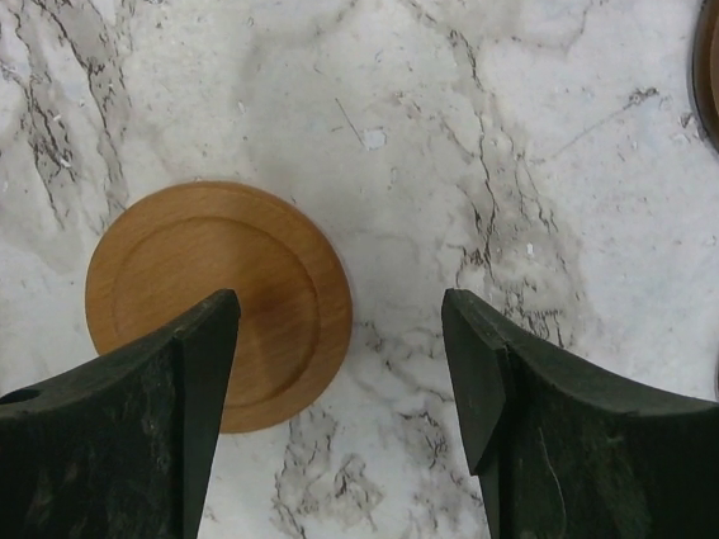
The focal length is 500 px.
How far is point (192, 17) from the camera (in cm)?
15.0
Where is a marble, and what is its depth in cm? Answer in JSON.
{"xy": [466, 100], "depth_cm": 15.5}
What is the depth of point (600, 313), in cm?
17.3
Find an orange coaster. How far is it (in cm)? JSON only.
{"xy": [195, 240], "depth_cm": 16.1}
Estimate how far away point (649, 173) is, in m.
0.161
